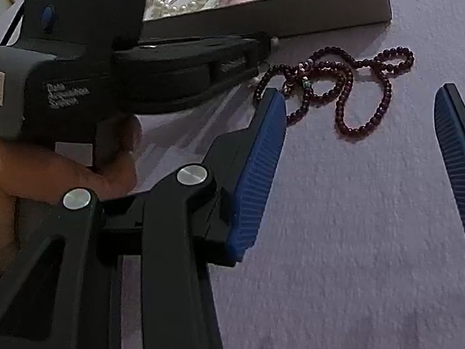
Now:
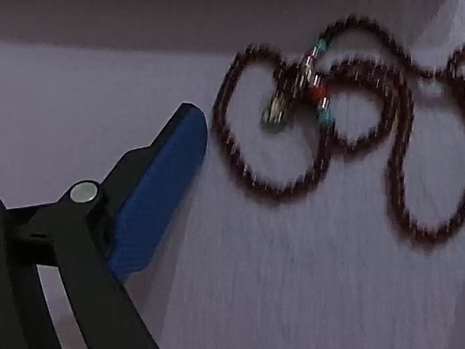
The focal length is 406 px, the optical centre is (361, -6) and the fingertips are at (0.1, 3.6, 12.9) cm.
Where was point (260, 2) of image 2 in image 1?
[282, 48]
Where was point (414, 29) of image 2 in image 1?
[360, 49]
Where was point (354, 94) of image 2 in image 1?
[324, 78]
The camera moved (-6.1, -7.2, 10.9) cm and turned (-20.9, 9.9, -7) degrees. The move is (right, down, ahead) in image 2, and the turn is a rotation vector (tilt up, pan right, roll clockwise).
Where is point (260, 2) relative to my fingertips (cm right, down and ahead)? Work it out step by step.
In image 1: (282, 48)
Lens distortion: small
Corrected for the turn = (282, 48) rotated by (20.9, -9.9, 7) degrees = (205, -119)
Disparity in y = -119 - 2 = -121 px
Pixels from centre = -119 - (-6) = -113 px
Depth = (focal length * move down - pixels from centre * move ahead) / disparity = (406 * (-7.2) - (-113) * 10.9) / (-121) = (-2923.2 - (-1231.7)) / (-121) = -1691.5 / (-121) = 14.0 cm
Right of the camera = (x - centre x) * depth / focal length = (260 - 361) * 14.0 / 406 = -3.5 cm
Down from the camera = (y - centre y) * depth / focal length = (2 - (-6)) * 14.0 / 406 = 0.3 cm
From the fingertips = (right, down, depth) - fingertips = (-3.5, 0.3, 14.0) - (0.1, 3.6, 12.9) = (-3.6, -3.3, 1.1) cm
Is that point where the fingertips would close? no
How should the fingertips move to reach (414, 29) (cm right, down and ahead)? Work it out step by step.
In image 1: (360, 49)
Lens distortion: small
Corrected for the turn = (360, 49) rotated by (20.9, -9.9, 7) degrees = (290, -107)
Disparity in y = -107 - 29 = -136 px
Pixels from centre = -107 - (-6) = -101 px
Depth = (focal length * move down - pixels from centre * move ahead) / disparity = (406 * (-7.2) - (-101) * 10.9) / (-136) = (-2923.2 - (-1100.9)) / (-136) = -1822.3 / (-136) = 13.4 cm
Right of the camera = (x - centre x) * depth / focal length = (414 - 361) * 13.4 / 406 = 1.7 cm
Down from the camera = (y - centre y) * depth / focal length = (29 - (-6)) * 13.4 / 406 = 1.2 cm
From the fingertips = (right, down, depth) - fingertips = (1.7, 1.2, 13.4) - (0.1, 3.6, 12.9) = (1.6, -2.4, 0.5) cm
Is that point where the fingertips would close? no
